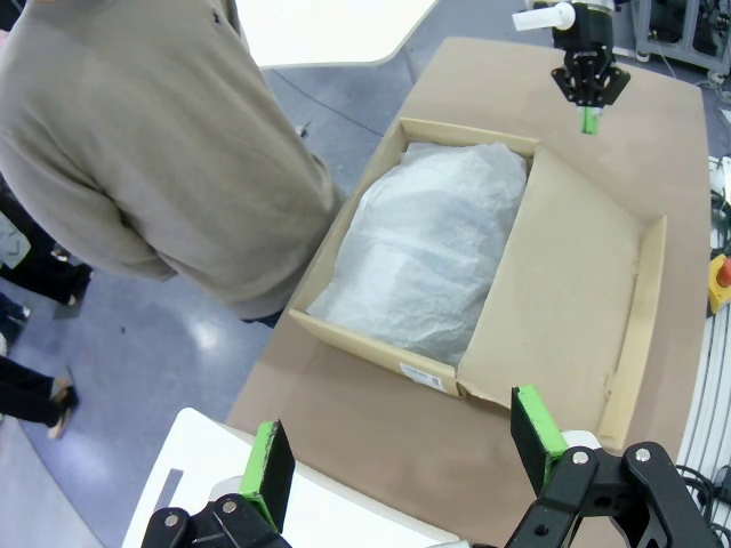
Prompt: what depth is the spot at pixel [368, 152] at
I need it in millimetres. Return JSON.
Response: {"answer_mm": 1931}

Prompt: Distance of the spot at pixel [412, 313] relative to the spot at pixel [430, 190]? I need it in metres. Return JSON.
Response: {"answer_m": 0.164}

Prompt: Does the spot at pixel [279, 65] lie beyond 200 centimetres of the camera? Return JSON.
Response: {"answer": false}

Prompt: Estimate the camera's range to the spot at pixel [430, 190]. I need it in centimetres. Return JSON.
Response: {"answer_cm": 50.6}

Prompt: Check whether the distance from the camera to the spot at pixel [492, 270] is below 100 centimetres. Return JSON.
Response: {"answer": true}

